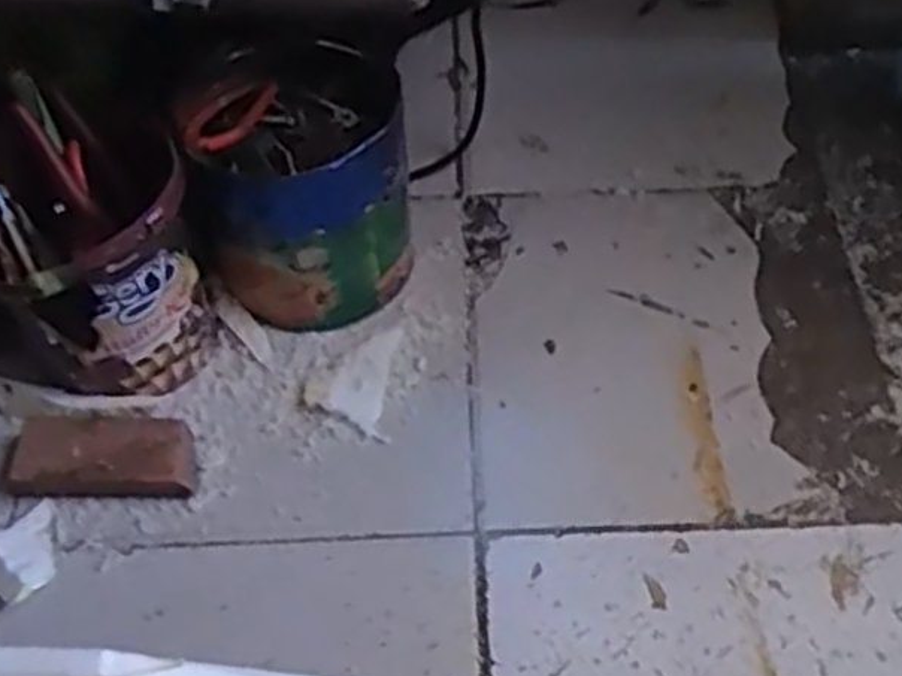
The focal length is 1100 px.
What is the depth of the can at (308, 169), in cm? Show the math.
Edge pixels: (295, 43), (293, 332)
Physical span ≈ 20.2 cm
Span in the image = √((295 - 293)² + (332 - 43)²) = 289 px
Depth = focal length × physical span / span in the image = 1100 × 20.2 / 289 = 76.9 cm
